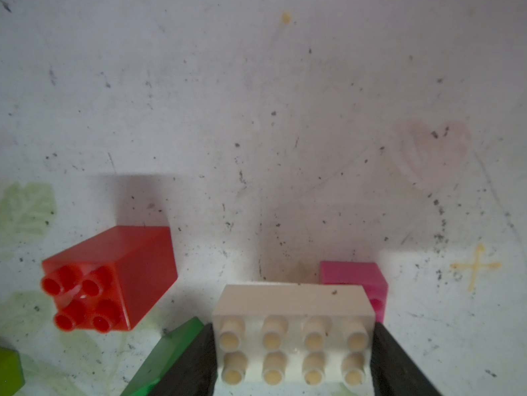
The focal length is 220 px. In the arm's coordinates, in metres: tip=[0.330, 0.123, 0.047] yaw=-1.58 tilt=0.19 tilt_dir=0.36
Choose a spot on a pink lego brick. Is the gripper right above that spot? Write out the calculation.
Pink lego brick: at (338, 273)
Spot straight below the gripper: (295, 332)
Gap right in the picture ≈ 0.021 m
Gap up in the picture ≈ 0.010 m
Picture right, in the arm's axes = (cos(yaw), sin(yaw)) = (cos(-1.58), sin(-1.58)) = (-0.009, -1.000)
Picture up, in the arm's axes = (-sin(yaw), cos(yaw)) = (1.000, -0.009)
Move = gap right · picture right + gap up · picture up = 0.021 · (-0.009, -1.000) + 0.010 · (1.000, -0.009) = (0.010, -0.021) m
Target = tip + move = (0.330, 0.123) + (0.010, -0.021) = (0.340, 0.102) m
Distance to move = √(0.010² + (-0.021)²) = 0.023 m
Lined up (within 0.02 m)? 0.023 ≥ 0.02, so no
